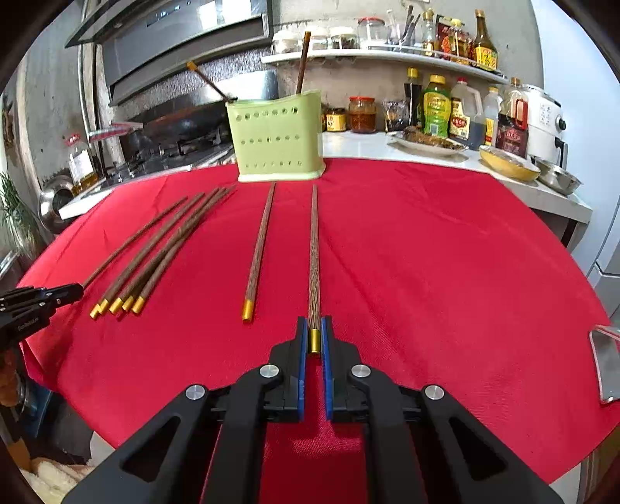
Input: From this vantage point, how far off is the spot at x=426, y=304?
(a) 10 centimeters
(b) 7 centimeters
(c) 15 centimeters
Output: (c) 15 centimeters
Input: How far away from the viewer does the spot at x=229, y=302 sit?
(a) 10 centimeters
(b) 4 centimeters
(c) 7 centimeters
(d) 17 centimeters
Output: (d) 17 centimeters
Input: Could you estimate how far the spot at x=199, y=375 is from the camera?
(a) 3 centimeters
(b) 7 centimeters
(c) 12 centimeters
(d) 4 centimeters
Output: (c) 12 centimeters
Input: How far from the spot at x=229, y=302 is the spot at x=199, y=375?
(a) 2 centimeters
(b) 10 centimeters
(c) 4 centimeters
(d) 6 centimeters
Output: (d) 6 centimeters
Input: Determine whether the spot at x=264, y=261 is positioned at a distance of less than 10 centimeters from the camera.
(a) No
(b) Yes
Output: (a) No
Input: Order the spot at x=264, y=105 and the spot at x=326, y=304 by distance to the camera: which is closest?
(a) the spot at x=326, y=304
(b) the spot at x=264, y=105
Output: (a) the spot at x=326, y=304
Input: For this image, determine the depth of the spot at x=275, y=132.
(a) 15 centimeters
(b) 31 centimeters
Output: (b) 31 centimeters
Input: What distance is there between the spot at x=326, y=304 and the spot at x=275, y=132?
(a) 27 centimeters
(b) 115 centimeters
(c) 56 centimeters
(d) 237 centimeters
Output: (a) 27 centimeters
